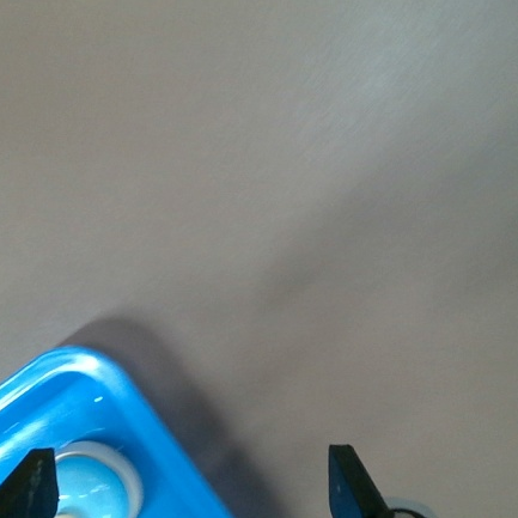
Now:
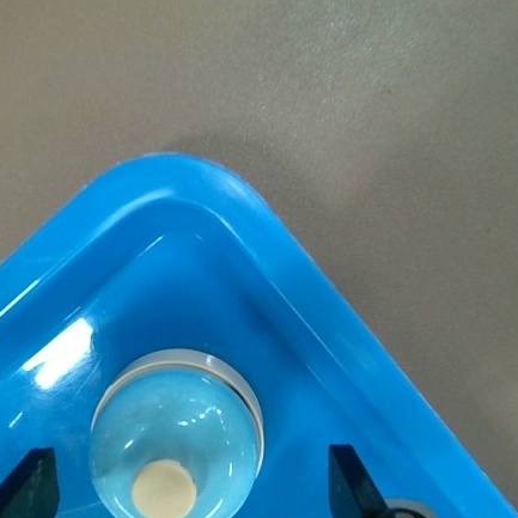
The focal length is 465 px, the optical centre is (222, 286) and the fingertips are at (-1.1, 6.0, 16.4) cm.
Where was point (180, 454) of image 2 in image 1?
[74, 513]
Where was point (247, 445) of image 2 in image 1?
[119, 510]
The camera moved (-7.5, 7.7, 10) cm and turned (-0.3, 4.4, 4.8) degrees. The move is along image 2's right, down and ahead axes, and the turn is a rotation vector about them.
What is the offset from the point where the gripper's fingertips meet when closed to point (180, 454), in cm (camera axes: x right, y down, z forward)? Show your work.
Same point in image 1: (74, 513)
Lens distortion: small
Corrected for the turn = (74, 513) rotated by (0.3, -4.4, -4.8) degrees = (54, 529)
Shift in x = 54 − 180 = -126 px
Pixels from centre = 54 − 222 = -168 px
Depth = (focal length × move right − pixels from centre × move ahead) ÷ shift = (465 × (-7.5) − (-168) × 10) ÷ (-126) = (-3487.5 − (-1680)) ÷ (-126) = -1807.5 ÷ (-126) = 14.3 cm
Right of the camera = (x − centre x) × depth ÷ focal length = (180 − 222) × 14.3 ÷ 465 = -1.3 cm
Down from the camera = (y − centre y) × depth ÷ focal length = (454 − 286) × 14.3 ÷ 465 = 5.2 cm
Offset = (right, down, depth) − fingertips = (-1.3, 5.2, 14.3) − (-1.1, 6.0, 16.4) = (-0.2, -0.8, -2.1) cm
Between the fingers? yes
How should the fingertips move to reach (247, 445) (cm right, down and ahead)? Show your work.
Same point in image 1: (119, 510)
Lens distortion: small
Corrected for the turn = (119, 510) rotated by (0.3, -4.4, -4.8) degrees = (101, 521)
Shift in x = 101 − 247 = -146 px
Pixels from centre = 101 − 222 = -121 px
Depth = (focal length × move right − pixels from centre × move ahead) ÷ shift = (465 × (-7.5) − (-121) × 10) ÷ (-146) = (-3487.5 − (-1210)) ÷ (-146) = -2277.5 ÷ (-146) = 15.6 cm
Right of the camera = (x − centre x) × depth ÷ focal length = (247 − 222) × 15.6 ÷ 465 = 0.8 cm
Down from the camera = (y − centre y) × depth ÷ focal length = (445 − 286) × 15.6 ÷ 465 = 5.3 cm
Offset = (right, down, depth) − fingertips = (0.8, 5.3, 15.6) − (-1.1, 6.0, 16.4) = (1.9, -0.7, -0.8) cm
Between the fingers? yes
